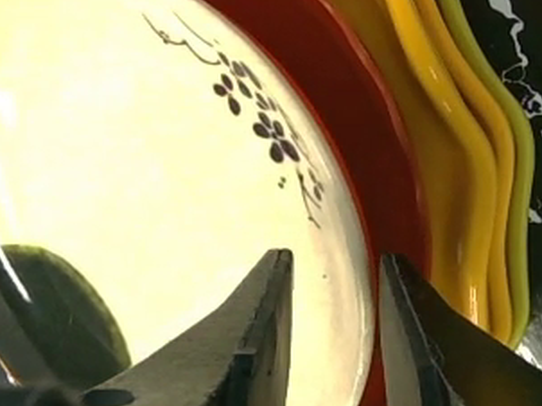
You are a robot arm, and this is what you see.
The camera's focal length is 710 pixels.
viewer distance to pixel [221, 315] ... 0.108 m
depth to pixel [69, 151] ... 0.208 m
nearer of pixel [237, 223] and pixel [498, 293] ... pixel [498, 293]
